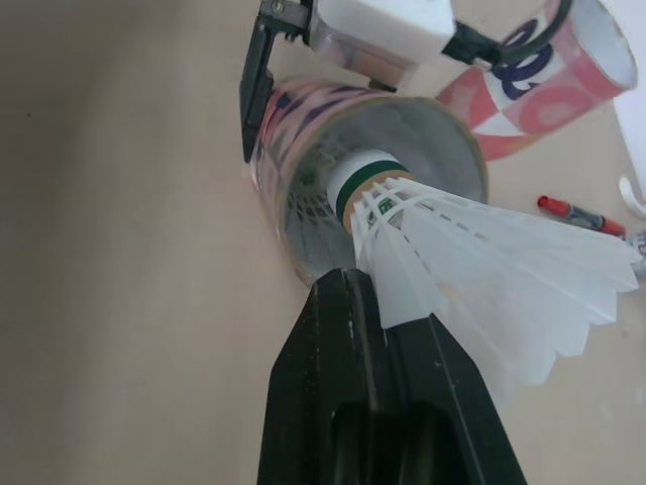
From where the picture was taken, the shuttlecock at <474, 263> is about 8.4 centimetres away.
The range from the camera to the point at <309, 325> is 6.8 centimetres.
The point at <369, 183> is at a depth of 10.6 centimetres.
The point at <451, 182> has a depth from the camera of 13.7 centimetres.
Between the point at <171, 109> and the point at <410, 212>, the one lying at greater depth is the point at <171, 109>.
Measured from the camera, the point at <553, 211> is 39.4 centimetres away.
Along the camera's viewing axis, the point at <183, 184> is 22.0 centimetres out.
